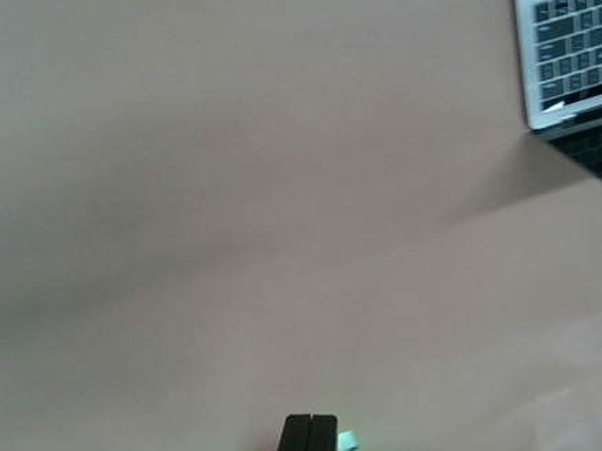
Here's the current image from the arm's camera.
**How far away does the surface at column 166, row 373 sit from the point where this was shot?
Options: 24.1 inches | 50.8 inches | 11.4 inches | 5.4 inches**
24.1 inches

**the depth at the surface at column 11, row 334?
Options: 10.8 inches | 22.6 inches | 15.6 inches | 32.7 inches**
22.6 inches

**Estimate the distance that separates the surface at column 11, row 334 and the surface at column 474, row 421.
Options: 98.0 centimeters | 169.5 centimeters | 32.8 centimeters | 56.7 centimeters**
56.7 centimeters

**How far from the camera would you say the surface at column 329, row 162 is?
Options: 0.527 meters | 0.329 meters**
0.527 meters

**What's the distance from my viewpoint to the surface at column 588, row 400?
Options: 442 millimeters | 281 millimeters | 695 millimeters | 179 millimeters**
695 millimeters

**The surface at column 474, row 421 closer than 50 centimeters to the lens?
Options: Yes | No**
No

